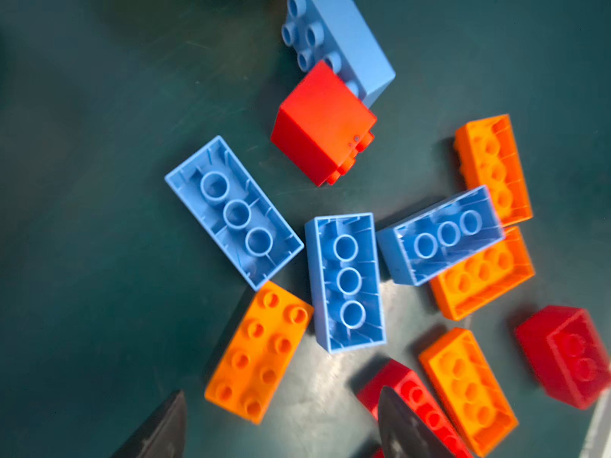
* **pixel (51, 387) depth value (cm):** 11
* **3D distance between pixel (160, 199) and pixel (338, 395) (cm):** 14
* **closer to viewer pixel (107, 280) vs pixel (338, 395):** pixel (107, 280)
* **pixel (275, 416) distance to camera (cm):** 14
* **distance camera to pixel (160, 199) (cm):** 13
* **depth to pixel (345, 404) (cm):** 15
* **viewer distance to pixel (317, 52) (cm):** 15
